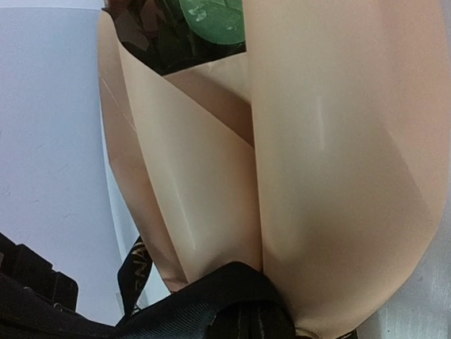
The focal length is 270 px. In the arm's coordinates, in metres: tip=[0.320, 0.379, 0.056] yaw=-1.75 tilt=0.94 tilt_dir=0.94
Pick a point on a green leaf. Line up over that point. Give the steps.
Green leaf: at (210, 3)
Going straight down, the gripper lands at: (253, 286)
Error right in the picture: about -0.027 m
Error up in the picture: about 0.111 m
Picture right, in the arm's axes = (cos(yaw), sin(yaw)) = (cos(-1.75), sin(-1.75)) = (-0.178, -0.984)
Picture up, in the arm's axes = (-sin(yaw), cos(yaw)) = (0.984, -0.178)
Move = error right * picture right + error up * picture up = -0.027 * (-0.178, -0.984) + 0.111 * (0.984, -0.178) = (0.114, 0.007) m
New position = tip + move = (0.320, 0.379) + (0.114, 0.007) = (0.434, 0.386) m
Length of the move = sqrt(0.114^2 + 0.007^2) = 0.114 m
Lined up to begin with (within 0.02 m)? 0.114 >= 0.02, so no
